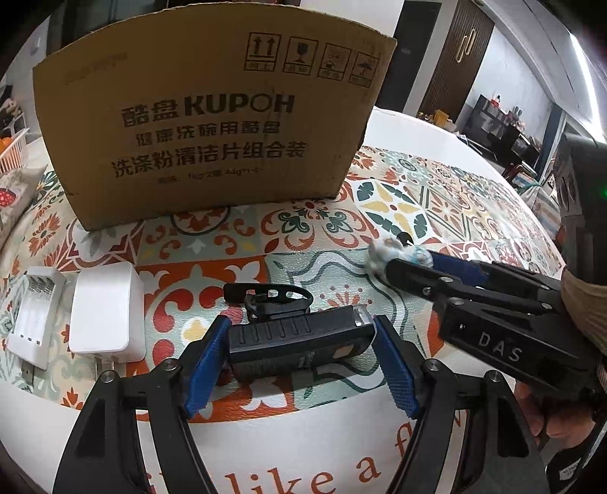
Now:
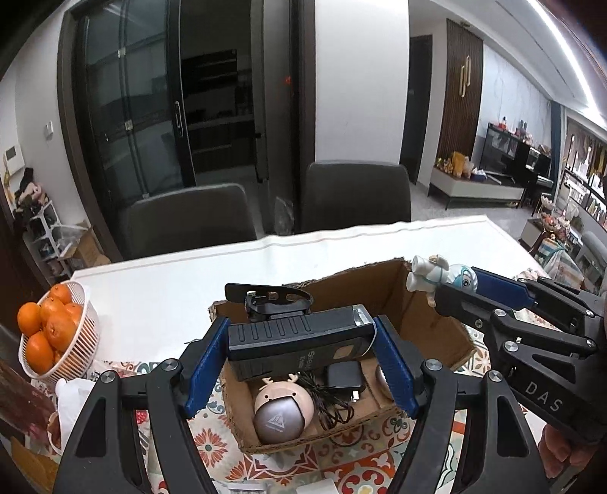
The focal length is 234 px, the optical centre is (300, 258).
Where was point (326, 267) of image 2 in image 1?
hidden
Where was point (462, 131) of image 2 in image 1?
[450, 94]
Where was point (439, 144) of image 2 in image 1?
[423, 100]
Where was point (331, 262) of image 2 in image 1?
hidden
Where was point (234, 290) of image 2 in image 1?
moved
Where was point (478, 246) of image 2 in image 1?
[440, 141]
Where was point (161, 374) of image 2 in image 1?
on the gripper
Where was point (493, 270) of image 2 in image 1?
[456, 160]
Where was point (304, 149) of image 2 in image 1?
hidden
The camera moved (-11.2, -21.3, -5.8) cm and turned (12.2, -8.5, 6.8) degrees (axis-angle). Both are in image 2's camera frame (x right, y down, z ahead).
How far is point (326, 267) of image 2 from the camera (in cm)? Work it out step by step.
Match in image 1: hidden, so can't triangulate
Depth ≈ 48.0 cm
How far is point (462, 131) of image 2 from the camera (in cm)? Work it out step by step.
Match in image 1: (450, 94)
Lens distortion: too large to triangulate
Depth ≈ 197.9 cm
